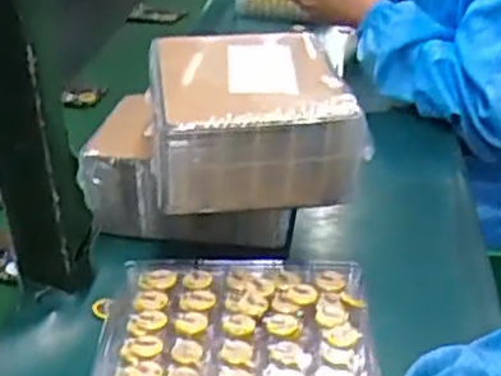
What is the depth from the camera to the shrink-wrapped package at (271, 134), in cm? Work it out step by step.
Opposite edges: (154, 123), (367, 123)
True size across the line of sight ≈ 16.3 cm
Apparent size = 367 − 154 = 213 px
Focal length ≈ 770 px
Depth = focal length × true size / apparent size = 770 × 16.3 / 213 = 58.9 cm
